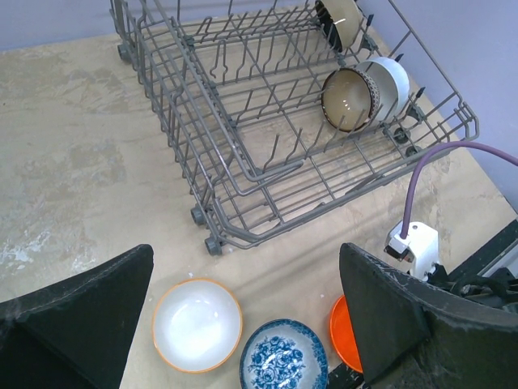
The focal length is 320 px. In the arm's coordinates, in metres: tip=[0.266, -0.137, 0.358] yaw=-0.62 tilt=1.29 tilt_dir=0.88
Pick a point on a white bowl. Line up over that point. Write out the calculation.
White bowl: pixel (197, 327)
Spot straight below the gripper: (195, 315)
Offset right in the image ≈ 0.004 m
Offset up in the image ≈ -0.016 m
Image right, in the arm's axes = (cos(yaw), sin(yaw)) = (cos(-0.62), sin(-0.62)) = (0.814, -0.581)
Image up, in the arm's axes = (-sin(yaw), cos(yaw)) = (0.581, 0.814)
Move = offset right · image right + offset up · image up = 0.004 · (0.814, -0.581) + (-0.016) · (0.581, 0.814) = (-0.006, -0.015) m
Target = tip + move = (0.266, -0.137) + (-0.006, -0.015) = (0.260, -0.152) m
Length of the move = √((-0.006)² + (-0.015)²) = 0.016 m
Lined up already (within 0.02 m)? 0.016 < 0.02, so yes
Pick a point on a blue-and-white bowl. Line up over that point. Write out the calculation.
Blue-and-white bowl: pixel (283, 356)
Spot straight below the gripper: (195, 315)
Offset right in the image ≈ 0.130 m
Offset up in the image ≈ -0.052 m
Image right, in the arm's axes = (cos(yaw), sin(yaw)) = (cos(-0.62), sin(-0.62)) = (0.814, -0.581)
Image up, in the arm's axes = (-sin(yaw), cos(yaw)) = (0.581, 0.814)
Move = offset right · image right + offset up · image up = 0.130 · (0.814, -0.581) + (-0.052) · (0.581, 0.814) = (0.076, -0.118) m
Target = tip + move = (0.266, -0.137) + (0.076, -0.118) = (0.342, -0.255) m
Length of the move = √(0.076² + (-0.118)²) = 0.140 m
Lined up already (within 0.02 m)? 0.140 ≥ 0.02, so no
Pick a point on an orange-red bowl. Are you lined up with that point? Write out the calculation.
Orange-red bowl: pixel (341, 327)
Spot straight below the gripper: (195, 315)
Offset right in the image ≈ 0.215 m
Offset up in the image ≈ -0.014 m
Image right, in the arm's axes = (cos(yaw), sin(yaw)) = (cos(-0.62), sin(-0.62)) = (0.814, -0.581)
Image up, in the arm's axes = (-sin(yaw), cos(yaw)) = (0.581, 0.814)
Move = offset right · image right + offset up · image up = 0.215 · (0.814, -0.581) + (-0.014) · (0.581, 0.814) = (0.167, -0.136) m
Target = tip + move = (0.266, -0.137) + (0.167, -0.136) = (0.433, -0.273) m
Length of the move = √(0.167² + (-0.136)²) = 0.215 m
Lined up (within 0.02 m)? 0.215 ≥ 0.02, so no
